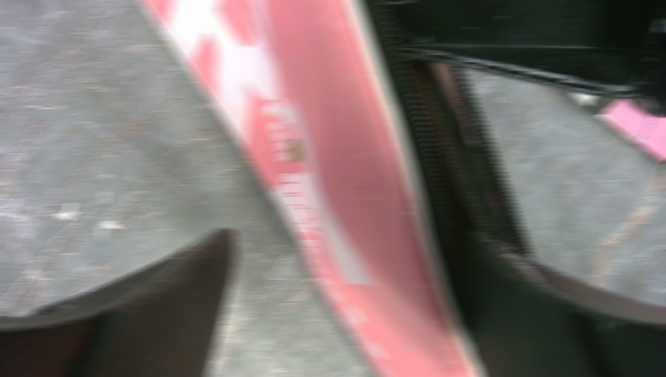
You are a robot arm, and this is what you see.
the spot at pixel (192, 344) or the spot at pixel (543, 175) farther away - the spot at pixel (543, 175)
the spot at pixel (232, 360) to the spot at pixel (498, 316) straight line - 199mm
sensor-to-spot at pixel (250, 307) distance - 251mm
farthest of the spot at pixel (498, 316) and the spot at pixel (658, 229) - the spot at pixel (658, 229)
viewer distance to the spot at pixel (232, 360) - 249mm
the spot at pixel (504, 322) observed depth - 101mm
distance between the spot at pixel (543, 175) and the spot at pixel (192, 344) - 275mm
